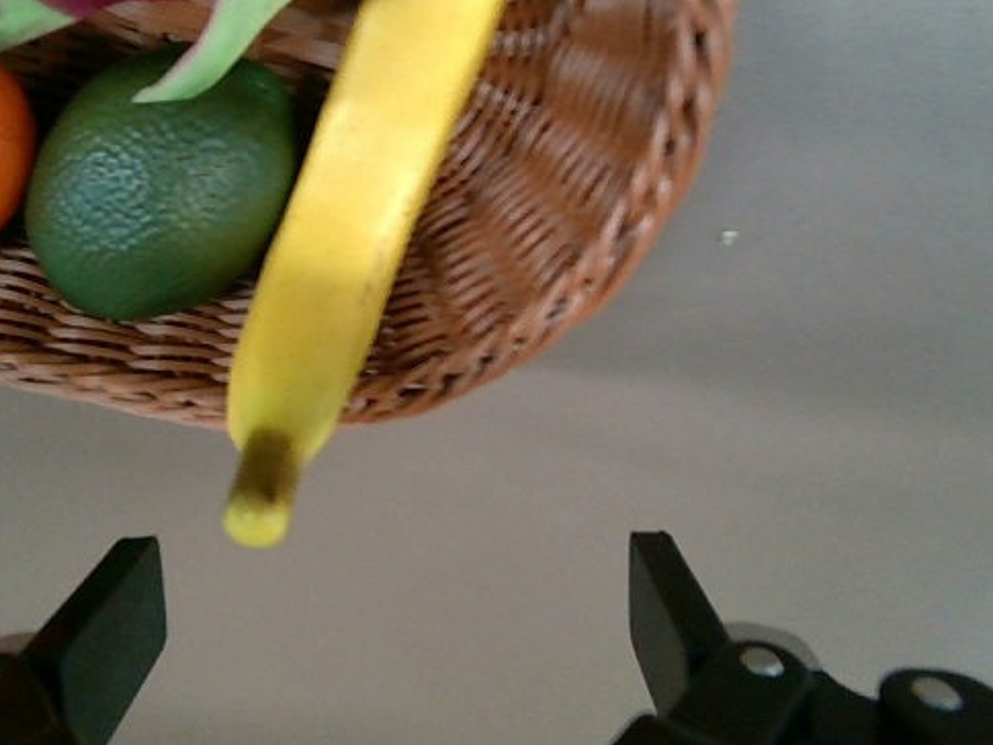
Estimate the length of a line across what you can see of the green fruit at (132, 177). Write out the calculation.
Physical size: about 6.2 cm
Endpoints: (41, 151), (279, 219)
Size in pixels = sqrt((279 - 41)^2 + (219 - 151)^2) = 248 px
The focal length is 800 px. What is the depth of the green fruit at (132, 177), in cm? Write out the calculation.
Depth = focal length * physical size / size in pixels = 800 * 6.2 / 248 = 20.0 cm
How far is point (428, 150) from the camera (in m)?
0.211
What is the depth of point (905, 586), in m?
0.362
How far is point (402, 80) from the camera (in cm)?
20.2
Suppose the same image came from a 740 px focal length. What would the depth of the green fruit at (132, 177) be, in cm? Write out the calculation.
Depth = focal length * physical size / size in pixels = 740 * 6.2 / 248 = 18.5 cm
